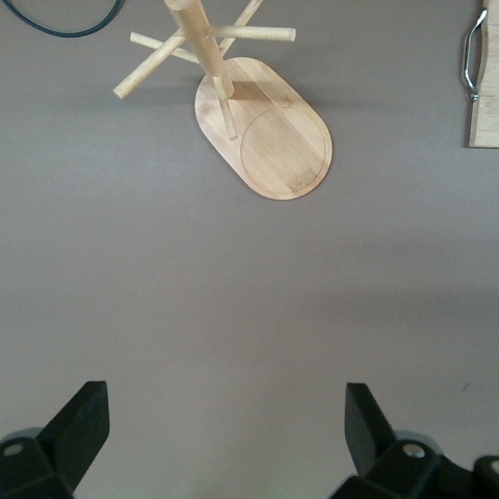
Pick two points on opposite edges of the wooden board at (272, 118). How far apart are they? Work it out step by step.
Real span ≈ 13.3 cm
Endpoints: (229, 163), (297, 94)
Apparent span = √((297 − 229)² + (163 − 94)²) = 97 px
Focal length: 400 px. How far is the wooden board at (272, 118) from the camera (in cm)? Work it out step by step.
Depth = focal length × real span / apparent span = 400 × 13.3 / 97 = 54.8 cm
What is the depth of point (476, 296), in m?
0.60
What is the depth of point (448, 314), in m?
0.60
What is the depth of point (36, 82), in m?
0.58
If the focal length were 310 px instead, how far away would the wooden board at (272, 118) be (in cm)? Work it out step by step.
Depth = focal length × real span / apparent span = 310 × 13.3 / 97 = 42.5 cm
